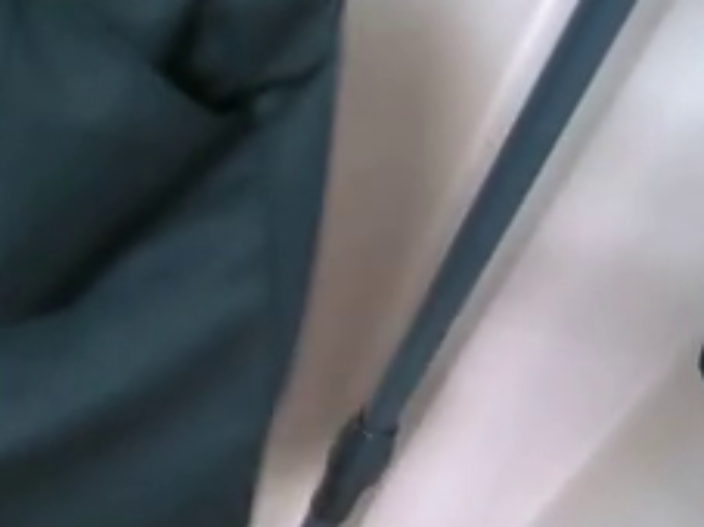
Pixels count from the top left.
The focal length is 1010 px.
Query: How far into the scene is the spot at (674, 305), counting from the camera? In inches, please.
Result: Roughly 27.4 in from the viewpoint.
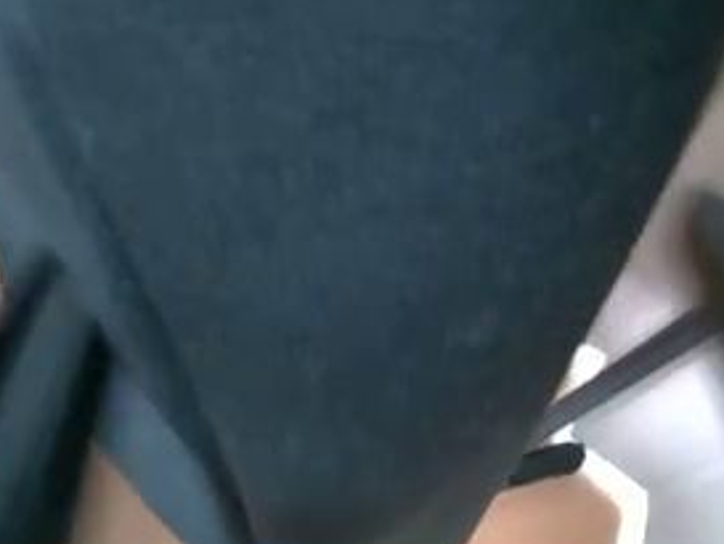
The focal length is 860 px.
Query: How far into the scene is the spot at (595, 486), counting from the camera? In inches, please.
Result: Roughly 45.1 in from the viewpoint.
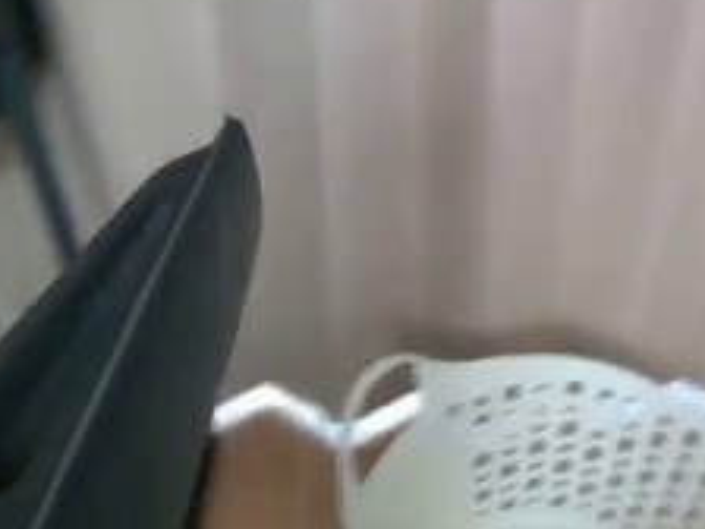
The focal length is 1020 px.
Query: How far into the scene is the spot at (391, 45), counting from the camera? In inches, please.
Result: Roughly 39.1 in from the viewpoint.
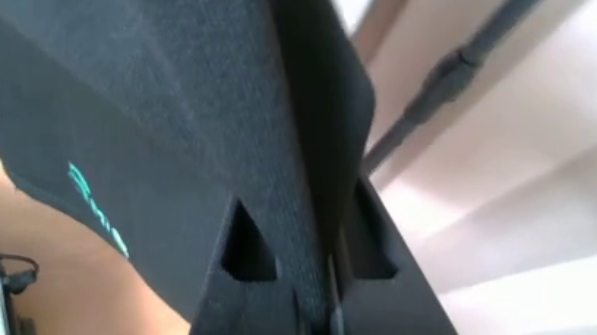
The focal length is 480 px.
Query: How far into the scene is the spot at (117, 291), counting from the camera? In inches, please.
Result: Roughly 39.6 in from the viewpoint.
